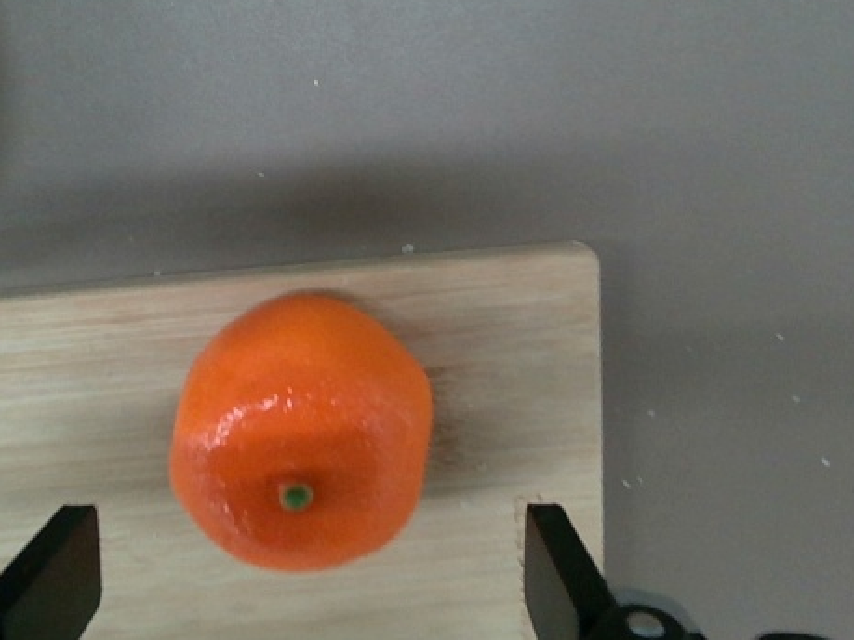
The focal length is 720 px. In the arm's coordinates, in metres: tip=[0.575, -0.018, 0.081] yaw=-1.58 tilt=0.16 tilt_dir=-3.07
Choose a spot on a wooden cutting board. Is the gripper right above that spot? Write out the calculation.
Wooden cutting board: at (503, 354)
Going straight down, the gripper lands at: (317, 480)
Error right in the image ≈ 0.058 m
Error up in the image ≈ 0.010 m
Image right, in the arm's axes = (cos(yaw), sin(yaw)) = (cos(-1.58), sin(-1.58)) = (-0.009, -1.000)
Image up, in the arm's axes = (-sin(yaw), cos(yaw)) = (1.000, -0.009)
Move = error right * image right + error up * image up = 0.058 * (-0.009, -1.000) + 0.010 * (1.000, -0.009) = (0.009, -0.058) m
Target = tip + move = (0.575, -0.018) + (0.009, -0.058) = (0.584, -0.076) m
Distance to move = sqrt(0.009^2 + (-0.058)^2) = 0.059 m
Lined up (within 0.02 m)? 0.059 >= 0.02, so no
